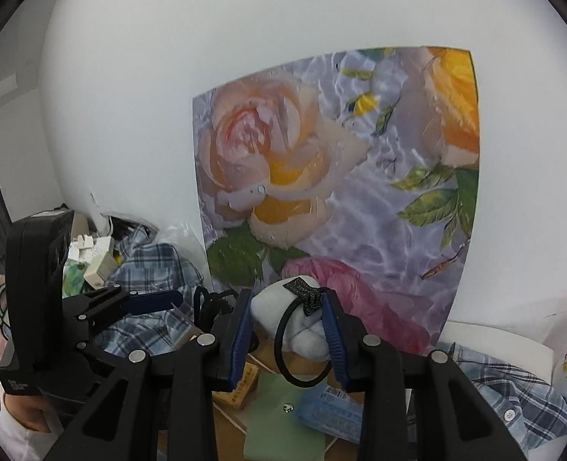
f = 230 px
what depth is point (284, 168) at
Use m.
Answer: Approximately 0.203 meters.
I'd like the distance from the camera to point (388, 144). Use m.
Answer: Somewhere near 0.148 meters.
Distance from point (388, 144) to point (391, 82)? Use m.
Answer: Approximately 0.048 meters.
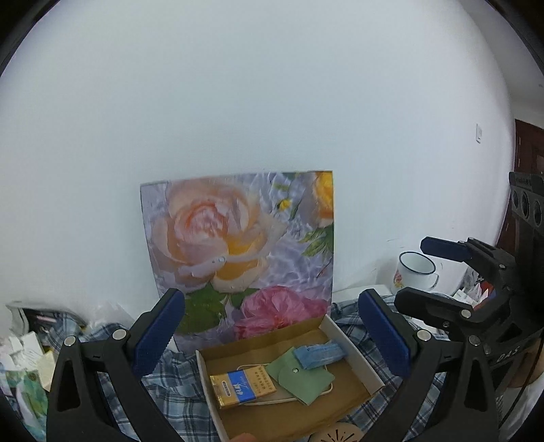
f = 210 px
what depth is point (432, 245) at
Use m.
Answer: Approximately 0.167 meters.
I'd like the distance from the camera to point (330, 261). Use m.
Answer: Somewhere near 0.351 meters.
Distance from point (330, 261) to point (128, 150)? Use m.
Answer: Approximately 0.370 meters.
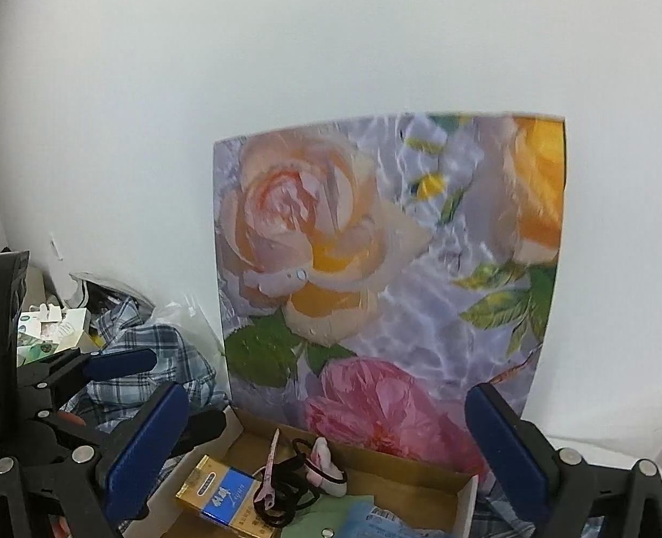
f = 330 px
what depth is point (580, 476) at
Use m.
Answer: Approximately 0.051 meters.
I'd like the distance from the camera to point (135, 66). Use m.
Answer: Somewhere near 0.322 meters.
Distance from point (445, 302) to point (580, 476)? Use m.
Answer: Approximately 0.161 meters.
